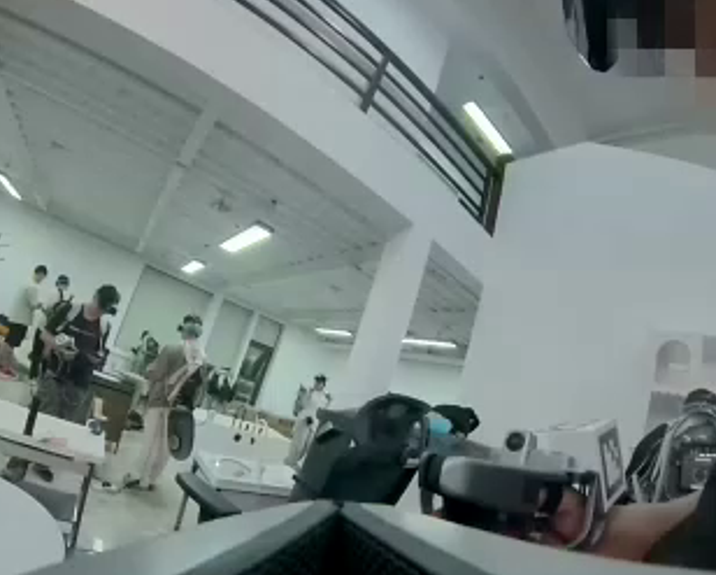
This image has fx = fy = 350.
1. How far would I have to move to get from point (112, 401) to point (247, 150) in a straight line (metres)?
Somewhere around 2.861 metres.
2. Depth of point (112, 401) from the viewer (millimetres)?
About 3052 millimetres from the camera.
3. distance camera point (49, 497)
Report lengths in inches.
It's about 45.0 inches away.
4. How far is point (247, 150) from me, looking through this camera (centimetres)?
Roughly 252.0 centimetres.
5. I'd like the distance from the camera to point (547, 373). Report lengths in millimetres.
That's 2232 millimetres.
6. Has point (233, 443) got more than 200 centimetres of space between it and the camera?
yes
